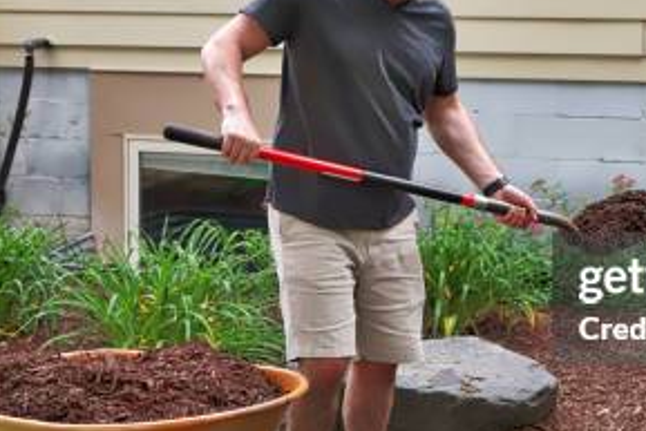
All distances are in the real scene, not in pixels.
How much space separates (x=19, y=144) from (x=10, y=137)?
11cm

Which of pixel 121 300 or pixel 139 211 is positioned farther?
pixel 139 211

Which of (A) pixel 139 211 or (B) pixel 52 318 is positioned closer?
(B) pixel 52 318

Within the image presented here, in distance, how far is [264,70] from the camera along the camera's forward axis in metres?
7.67

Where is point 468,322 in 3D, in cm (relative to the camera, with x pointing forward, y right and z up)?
(609, 58, -43)

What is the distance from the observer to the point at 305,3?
387cm

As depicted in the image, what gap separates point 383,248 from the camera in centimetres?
402

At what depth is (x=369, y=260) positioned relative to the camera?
158 inches

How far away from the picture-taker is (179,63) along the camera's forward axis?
7.78 m

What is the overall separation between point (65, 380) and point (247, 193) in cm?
472

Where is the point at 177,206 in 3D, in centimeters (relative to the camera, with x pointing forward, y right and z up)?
(803, -75, 5)

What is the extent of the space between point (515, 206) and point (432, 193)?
0.39 metres

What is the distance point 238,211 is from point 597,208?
218 cm

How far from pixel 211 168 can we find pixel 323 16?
4156 millimetres

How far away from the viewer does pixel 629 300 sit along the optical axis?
18.6ft

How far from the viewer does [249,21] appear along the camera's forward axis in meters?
3.86

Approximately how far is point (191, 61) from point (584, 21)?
201 cm

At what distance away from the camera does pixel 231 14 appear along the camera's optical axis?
303 inches

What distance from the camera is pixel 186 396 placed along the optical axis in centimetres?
322

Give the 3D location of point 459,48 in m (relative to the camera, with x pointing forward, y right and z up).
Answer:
(7.28, 0.65, 0.80)

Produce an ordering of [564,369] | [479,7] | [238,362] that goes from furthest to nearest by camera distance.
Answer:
[479,7] > [564,369] > [238,362]

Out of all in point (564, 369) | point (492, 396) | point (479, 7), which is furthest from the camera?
point (479, 7)

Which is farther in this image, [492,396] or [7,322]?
[7,322]
